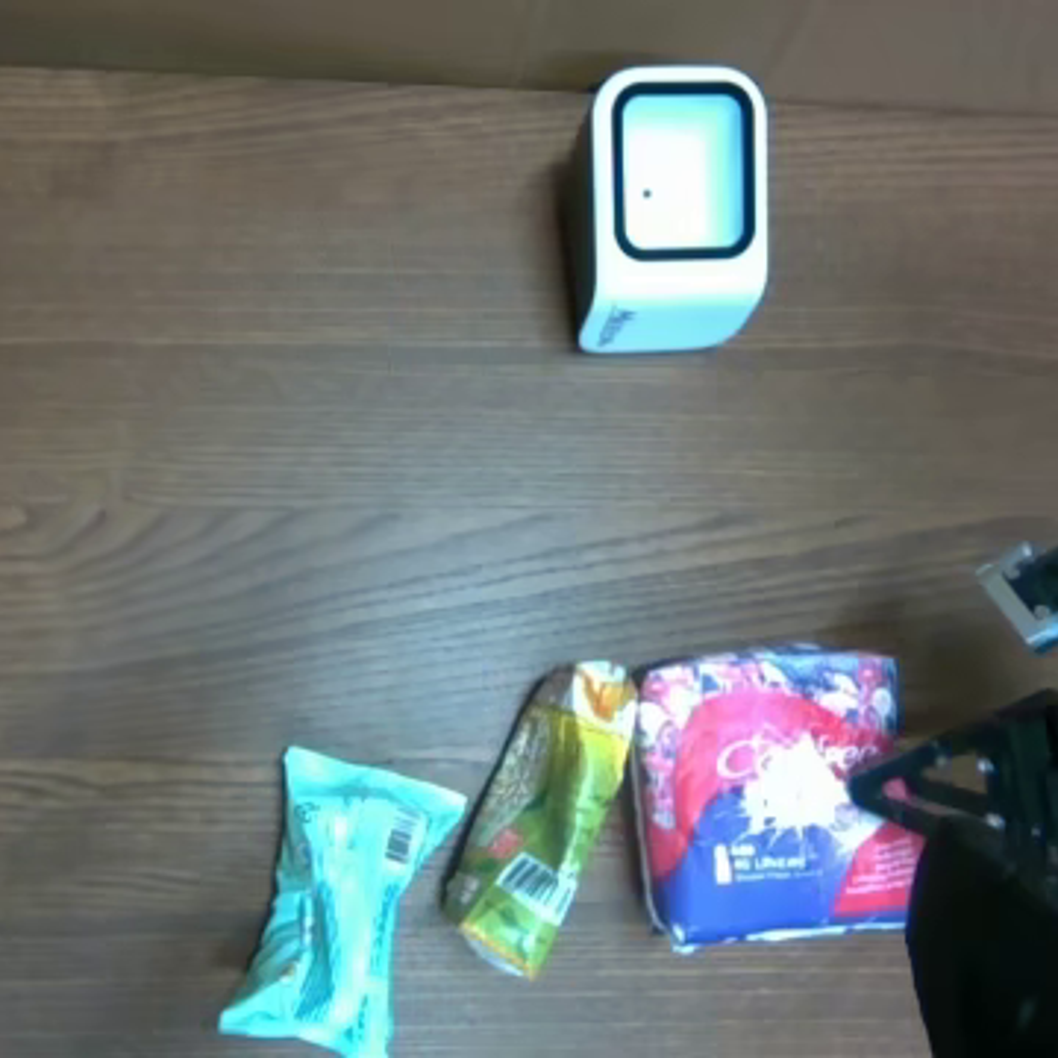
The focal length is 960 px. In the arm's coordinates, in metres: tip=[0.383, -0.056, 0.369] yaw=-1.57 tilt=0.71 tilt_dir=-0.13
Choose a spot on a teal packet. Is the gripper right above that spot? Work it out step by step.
Teal packet: pixel (371, 818)
Where the gripper would land: (301, 790)
Error right in the image ~ 0.032 m
Error up in the image ~ -0.012 m
Image right, in the arm's axes = (cos(yaw), sin(yaw)) = (cos(-1.57), sin(-1.57)) = (0.001, -1.000)
Image up, in the arm's axes = (-sin(yaw), cos(yaw)) = (1.000, 0.001)
Move = error right * image right + error up * image up = 0.032 * (0.001, -1.000) + (-0.012) * (1.000, 0.001) = (-0.012, -0.032) m
Target = tip + move = (0.383, -0.056) + (-0.012, -0.032) = (0.371, -0.088) m
Distance to move = sqrt((-0.012)**2 + (-0.032)**2) = 0.034 m
Lined up (within 0.02 m)? 0.034 >= 0.02, so no
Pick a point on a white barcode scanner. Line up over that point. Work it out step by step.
White barcode scanner: pixel (665, 195)
Where the gripper would land: (301, 790)
Error right in the image ~ 0.166 m
Error up in the image ~ 0.285 m
Image right, in the arm's axes = (cos(yaw), sin(yaw)) = (cos(-1.57), sin(-1.57)) = (0.001, -1.000)
Image up, in the arm's axes = (-sin(yaw), cos(yaw)) = (1.000, 0.001)
Move = error right * image right + error up * image up = 0.166 * (0.001, -1.000) + 0.285 * (1.000, 0.001) = (0.285, -0.166) m
Target = tip + move = (0.383, -0.056) + (0.285, -0.166) = (0.668, -0.222) m
Distance to move = sqrt(0.285**2 + (-0.166)**2) = 0.330 m
Lined up already (within 0.02 m)? 0.330 >= 0.02, so no
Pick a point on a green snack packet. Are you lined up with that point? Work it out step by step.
Green snack packet: pixel (548, 797)
Where the gripper would land: (301, 790)
Error right in the image ~ 0.110 m
Error up in the image ~ -0.002 m
Image right, in the arm's axes = (cos(yaw), sin(yaw)) = (cos(-1.57), sin(-1.57)) = (0.001, -1.000)
Image up, in the arm's axes = (-sin(yaw), cos(yaw)) = (1.000, 0.001)
Move = error right * image right + error up * image up = 0.110 * (0.001, -1.000) + (-0.002) * (1.000, 0.001) = (-0.002, -0.110) m
Target = tip + move = (0.383, -0.056) + (-0.002, -0.110) = (0.381, -0.166) m
Distance to move = sqrt((-0.002)**2 + (-0.110)**2) = 0.110 m
Lined up (within 0.02 m)? 0.110 >= 0.02, so no
